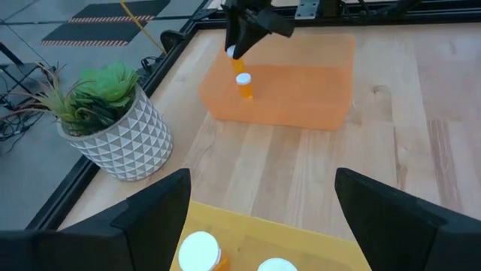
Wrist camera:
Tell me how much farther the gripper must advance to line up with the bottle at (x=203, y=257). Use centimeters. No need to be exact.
The axial distance from the jaws to the bottle at (x=203, y=257) is 10cm.
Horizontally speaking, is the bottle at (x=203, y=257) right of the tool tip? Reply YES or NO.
NO.
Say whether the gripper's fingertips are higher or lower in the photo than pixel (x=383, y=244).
The gripper's fingertips are higher in the photo.
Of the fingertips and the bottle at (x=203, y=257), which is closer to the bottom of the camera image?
The bottle at (x=203, y=257) is closer to the bottom edge than the fingertips.
